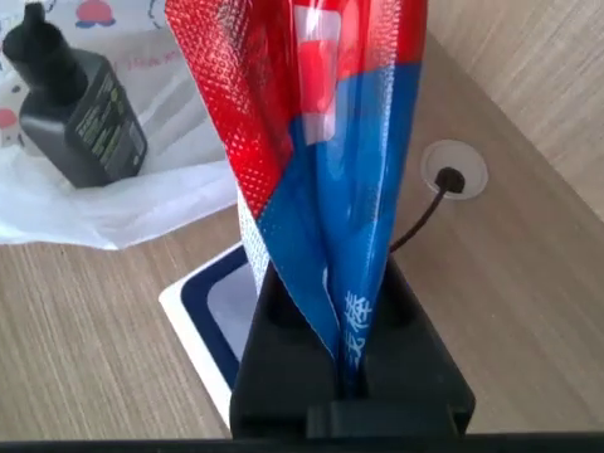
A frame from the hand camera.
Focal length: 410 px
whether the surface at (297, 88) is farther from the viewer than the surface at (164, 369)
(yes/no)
no

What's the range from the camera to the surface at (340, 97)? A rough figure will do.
Its depth is about 7 cm.

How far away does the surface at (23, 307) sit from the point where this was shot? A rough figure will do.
It's 28 cm away.

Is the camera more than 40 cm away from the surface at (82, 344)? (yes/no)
no

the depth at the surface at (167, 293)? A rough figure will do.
The depth is 27 cm.

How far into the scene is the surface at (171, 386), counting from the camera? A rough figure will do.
Maybe 27 cm.

